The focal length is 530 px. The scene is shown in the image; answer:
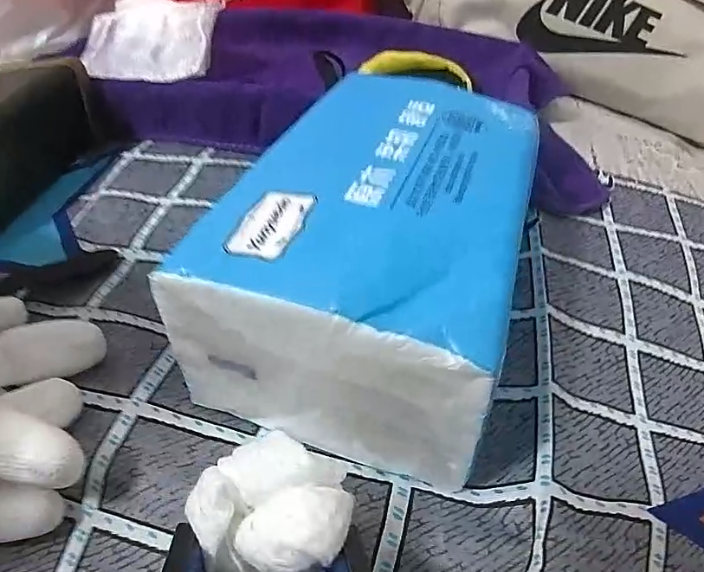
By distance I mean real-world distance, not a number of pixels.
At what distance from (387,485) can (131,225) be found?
0.168m

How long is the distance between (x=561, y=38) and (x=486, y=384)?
1.208ft

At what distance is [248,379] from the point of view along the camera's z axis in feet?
0.459

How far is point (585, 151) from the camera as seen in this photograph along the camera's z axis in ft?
1.055

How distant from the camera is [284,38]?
0.427 meters

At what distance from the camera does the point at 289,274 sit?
12.3cm

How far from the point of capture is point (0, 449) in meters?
0.116

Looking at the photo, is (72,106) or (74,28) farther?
(74,28)

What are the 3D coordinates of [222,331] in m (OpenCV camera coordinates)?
(-0.032, 0.011, 0.131)

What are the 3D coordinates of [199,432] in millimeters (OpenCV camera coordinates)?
(-45, 43, 150)

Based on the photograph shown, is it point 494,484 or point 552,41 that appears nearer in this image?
point 494,484

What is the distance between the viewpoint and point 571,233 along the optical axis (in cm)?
24.0

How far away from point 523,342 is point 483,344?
0.080 meters

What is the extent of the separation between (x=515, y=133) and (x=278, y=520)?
0.521ft

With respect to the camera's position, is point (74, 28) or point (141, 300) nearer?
point (141, 300)

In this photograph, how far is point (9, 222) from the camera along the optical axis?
0.240m

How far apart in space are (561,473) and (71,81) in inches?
11.99

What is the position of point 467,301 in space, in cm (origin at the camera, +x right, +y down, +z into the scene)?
(2.6, 0.3, 12.1)

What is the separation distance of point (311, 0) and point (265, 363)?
0.408 metres

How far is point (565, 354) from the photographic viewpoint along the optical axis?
0.596 ft

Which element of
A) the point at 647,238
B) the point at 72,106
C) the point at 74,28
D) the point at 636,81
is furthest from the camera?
the point at 74,28

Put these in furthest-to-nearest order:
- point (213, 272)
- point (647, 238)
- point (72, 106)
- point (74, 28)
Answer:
1. point (74, 28)
2. point (72, 106)
3. point (647, 238)
4. point (213, 272)

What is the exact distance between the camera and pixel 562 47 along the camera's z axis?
0.373 metres
